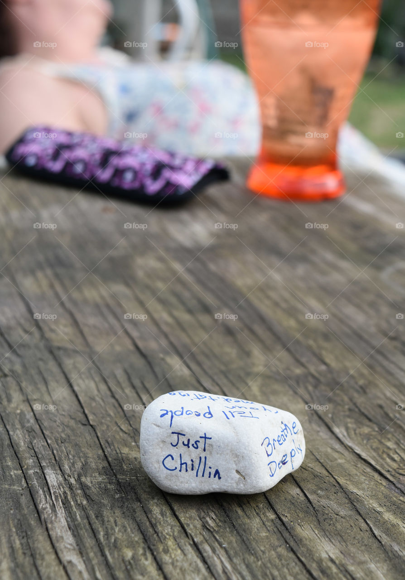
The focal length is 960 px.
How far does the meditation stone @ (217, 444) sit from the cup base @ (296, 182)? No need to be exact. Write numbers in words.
three hundred thirty-eight millimetres

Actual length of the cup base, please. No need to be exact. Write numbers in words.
seventy millimetres

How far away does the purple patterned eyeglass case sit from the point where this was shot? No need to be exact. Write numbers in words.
six hundred sixty-four millimetres

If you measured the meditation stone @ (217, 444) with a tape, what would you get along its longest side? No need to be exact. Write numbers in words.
sixty-five millimetres

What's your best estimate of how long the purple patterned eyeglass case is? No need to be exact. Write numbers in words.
one hundred fifty-three millimetres

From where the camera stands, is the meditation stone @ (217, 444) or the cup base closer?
the meditation stone

